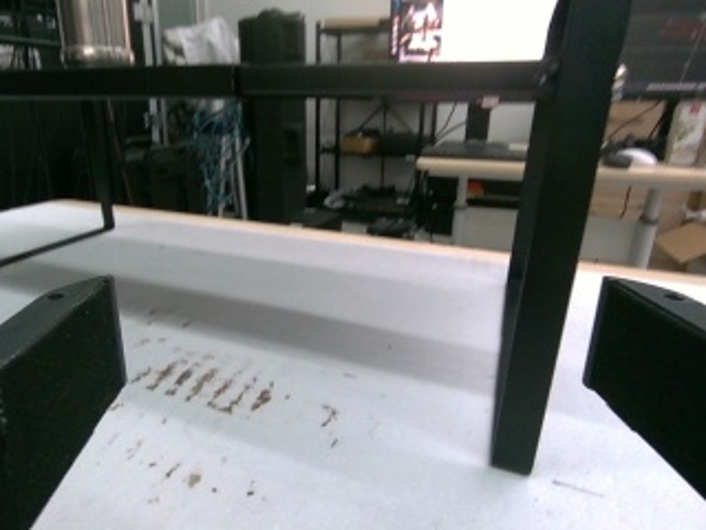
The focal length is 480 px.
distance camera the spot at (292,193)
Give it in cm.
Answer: Estimated at 255.5 cm.
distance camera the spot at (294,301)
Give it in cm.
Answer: Estimated at 33.3 cm.
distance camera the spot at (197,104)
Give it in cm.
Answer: Estimated at 248.0 cm.
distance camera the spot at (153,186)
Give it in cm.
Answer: Estimated at 188.9 cm.
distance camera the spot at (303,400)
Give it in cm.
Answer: Estimated at 22.6 cm.
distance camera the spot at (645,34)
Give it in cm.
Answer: Estimated at 143.8 cm.
